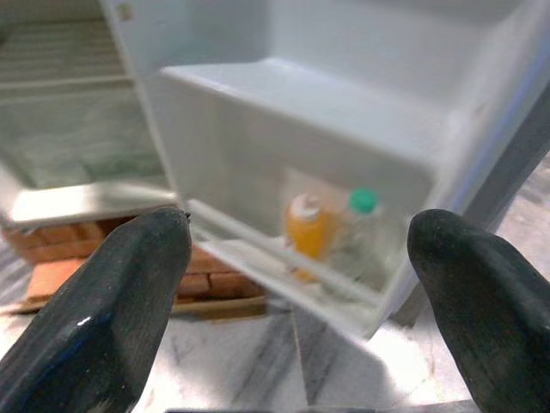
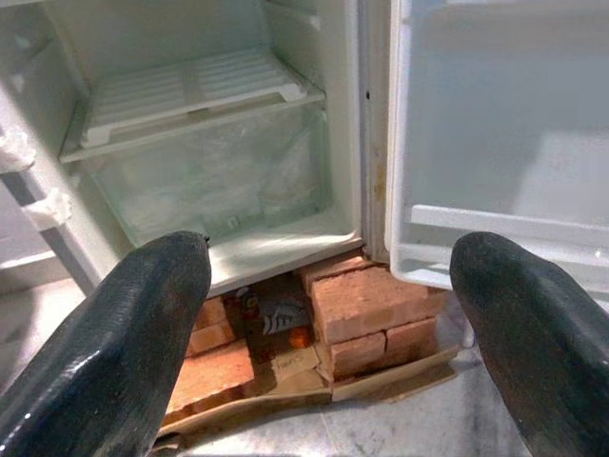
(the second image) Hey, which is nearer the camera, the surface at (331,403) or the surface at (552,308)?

the surface at (552,308)

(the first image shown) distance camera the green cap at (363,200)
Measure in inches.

16.7 inches

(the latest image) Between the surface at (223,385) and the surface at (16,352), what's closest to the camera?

the surface at (223,385)

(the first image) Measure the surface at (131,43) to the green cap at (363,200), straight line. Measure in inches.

12.3 inches

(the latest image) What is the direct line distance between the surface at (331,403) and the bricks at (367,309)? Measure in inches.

8.3 inches

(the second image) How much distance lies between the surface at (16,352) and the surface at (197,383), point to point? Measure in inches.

18.8 inches

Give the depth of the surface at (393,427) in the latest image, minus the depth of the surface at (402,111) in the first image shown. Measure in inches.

13.3 inches

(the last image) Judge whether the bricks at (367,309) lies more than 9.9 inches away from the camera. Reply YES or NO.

YES

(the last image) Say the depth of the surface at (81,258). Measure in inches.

20.1 inches

